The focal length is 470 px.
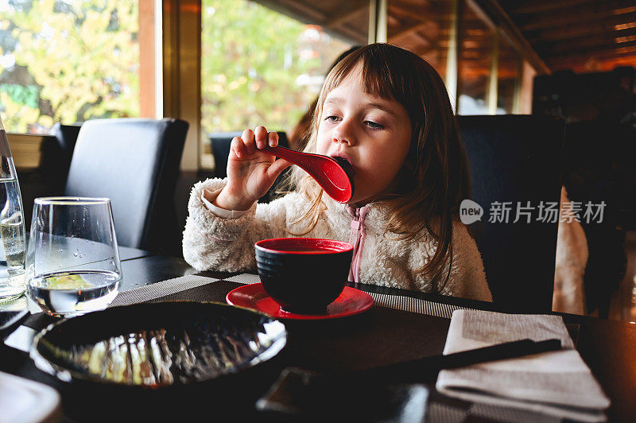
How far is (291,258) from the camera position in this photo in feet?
1.66

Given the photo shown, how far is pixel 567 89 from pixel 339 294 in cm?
230

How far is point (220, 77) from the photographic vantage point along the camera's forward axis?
284 centimetres

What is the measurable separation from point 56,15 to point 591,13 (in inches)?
271

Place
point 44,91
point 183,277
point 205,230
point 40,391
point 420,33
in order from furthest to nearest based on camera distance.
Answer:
point 420,33
point 44,91
point 205,230
point 183,277
point 40,391

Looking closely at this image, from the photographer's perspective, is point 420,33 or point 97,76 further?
point 420,33

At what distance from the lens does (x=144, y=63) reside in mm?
2406

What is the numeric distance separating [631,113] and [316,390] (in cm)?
229

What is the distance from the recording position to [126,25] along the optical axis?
232 centimetres

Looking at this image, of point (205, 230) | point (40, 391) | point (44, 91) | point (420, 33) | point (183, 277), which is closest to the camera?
point (40, 391)

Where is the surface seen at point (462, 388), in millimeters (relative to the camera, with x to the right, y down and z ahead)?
(110, 134, 357)

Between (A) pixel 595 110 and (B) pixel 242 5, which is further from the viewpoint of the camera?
(B) pixel 242 5

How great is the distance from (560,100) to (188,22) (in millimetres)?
1940

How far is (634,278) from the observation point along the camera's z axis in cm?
221

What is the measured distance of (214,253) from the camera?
3.07 feet

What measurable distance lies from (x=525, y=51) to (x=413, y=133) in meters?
8.50

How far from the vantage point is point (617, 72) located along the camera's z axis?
2.27m

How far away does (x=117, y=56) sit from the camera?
2295 mm

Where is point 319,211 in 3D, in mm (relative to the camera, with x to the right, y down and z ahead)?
(5, -1, 1146)

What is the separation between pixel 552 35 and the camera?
311 inches

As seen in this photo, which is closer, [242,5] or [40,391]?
[40,391]

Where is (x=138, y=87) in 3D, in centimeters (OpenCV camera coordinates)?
(-92, -64, 241)

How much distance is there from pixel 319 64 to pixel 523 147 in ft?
9.55
